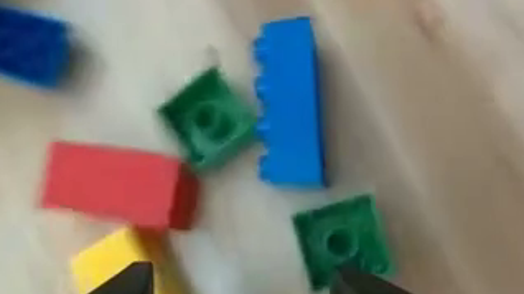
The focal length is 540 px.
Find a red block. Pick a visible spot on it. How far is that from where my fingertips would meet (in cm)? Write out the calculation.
Where the fingertips would meet: at (245, 286), depth ≈ 11.0 cm
Red block: at (131, 185), depth ≈ 22.2 cm
Forward = object depth - fingertip depth = 22.2 - 11.0 = 11.2 cm
Right of the fingertips ≈ -3.7 cm
Down from the fingertips ≈ -2.2 cm
Straight-line distance = √(forward² + right² + down²) = √(11.2² + (-3.7)² + (-2.2)²) = 12.0 cm
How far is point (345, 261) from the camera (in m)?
0.206
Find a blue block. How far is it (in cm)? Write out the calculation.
Location: (284, 47)
Edge pixels: (280, 20), (294, 185)
Apparent size = √((294 - 280)² + (185 - 20)²) = 166 px
Physical size ≈ 6.6 cm
Distance from the camera = focal length · physical size / apparent size = 540 · 6.6 / 166 = 21.5 cm
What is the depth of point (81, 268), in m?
0.223
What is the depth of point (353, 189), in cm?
22.7
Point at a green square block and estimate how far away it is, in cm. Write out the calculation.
Location: (211, 121)
Edge pixels: (185, 88), (233, 155)
Apparent size = √((233 - 185)² + (155 - 88)²) = 82 px
Physical size ≈ 3.5 cm
Distance from the camera = focal length · physical size / apparent size = 540 · 3.5 / 82 = 23.0 cm
